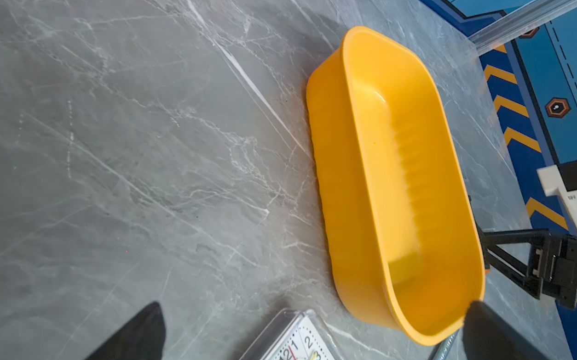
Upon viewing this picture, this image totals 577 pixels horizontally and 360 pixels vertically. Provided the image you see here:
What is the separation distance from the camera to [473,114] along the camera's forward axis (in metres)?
0.57

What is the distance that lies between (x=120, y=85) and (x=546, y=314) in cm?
74.5

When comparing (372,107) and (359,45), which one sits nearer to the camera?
(359,45)

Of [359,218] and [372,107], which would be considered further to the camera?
[372,107]

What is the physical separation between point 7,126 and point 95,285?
0.09 m

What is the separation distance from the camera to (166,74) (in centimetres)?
21.6

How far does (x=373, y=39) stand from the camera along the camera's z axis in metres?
0.27

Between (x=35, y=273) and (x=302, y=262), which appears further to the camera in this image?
(x=302, y=262)

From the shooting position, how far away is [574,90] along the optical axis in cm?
60.3

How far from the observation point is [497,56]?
725 mm

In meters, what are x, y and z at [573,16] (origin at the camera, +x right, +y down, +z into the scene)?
(0.637, -0.340, 0.596)

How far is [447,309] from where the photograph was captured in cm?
27.2

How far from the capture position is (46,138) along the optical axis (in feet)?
0.56

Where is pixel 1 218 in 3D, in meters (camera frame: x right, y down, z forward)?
(-0.129, 0.015, 0.157)

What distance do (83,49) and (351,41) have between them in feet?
0.61

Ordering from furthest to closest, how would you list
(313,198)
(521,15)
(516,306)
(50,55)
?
(521,15) > (516,306) > (313,198) > (50,55)

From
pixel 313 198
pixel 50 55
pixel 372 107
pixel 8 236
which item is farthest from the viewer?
pixel 372 107

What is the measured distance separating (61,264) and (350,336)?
20.4 cm

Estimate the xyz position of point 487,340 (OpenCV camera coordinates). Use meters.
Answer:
(0.055, 0.041, 0.084)

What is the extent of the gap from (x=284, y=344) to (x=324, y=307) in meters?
0.06

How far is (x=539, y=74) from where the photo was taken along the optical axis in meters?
0.65

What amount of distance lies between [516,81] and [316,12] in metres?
0.65

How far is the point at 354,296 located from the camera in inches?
9.47
